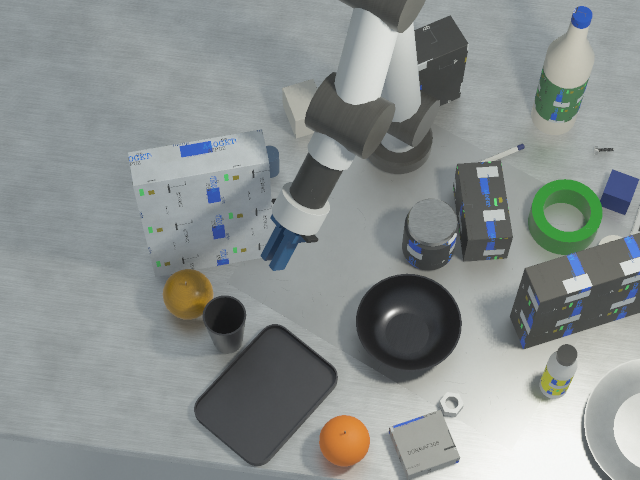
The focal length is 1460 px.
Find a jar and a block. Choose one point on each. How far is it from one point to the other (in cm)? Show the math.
Jar: pixel (430, 234), depth ≈ 225.8 cm
Block: pixel (619, 192), depth ≈ 235.3 cm
Difference in the image plane ≈ 32.0 cm
Depth difference = 235.3 - 225.8 = 9.5 cm
Total distance = √(difference in the image plane² + depth difference²) = √(32.0² + 9.5²) = 33.4 cm
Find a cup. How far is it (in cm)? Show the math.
Pixel: (225, 323)
Edges: (205, 324), (244, 324)
Span in pixels = 244 - 205 = 39 px
Real span ≈ 6.3 cm
Distance = focal length × real span / span in pixels = 1460 × 6.3 / 39 = 235.8 cm
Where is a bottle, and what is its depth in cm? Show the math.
Pixel: (559, 372)
Edges: (546, 365), (573, 376)
Span in pixels = √((573 - 546)² + (376 - 365)²) = 29 px
Real span ≈ 4.2 cm
Distance = focal length × real span / span in pixels = 1460 × 4.2 / 29 = 211.4 cm
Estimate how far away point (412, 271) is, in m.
2.343
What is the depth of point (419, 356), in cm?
227.4
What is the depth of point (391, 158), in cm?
239.3
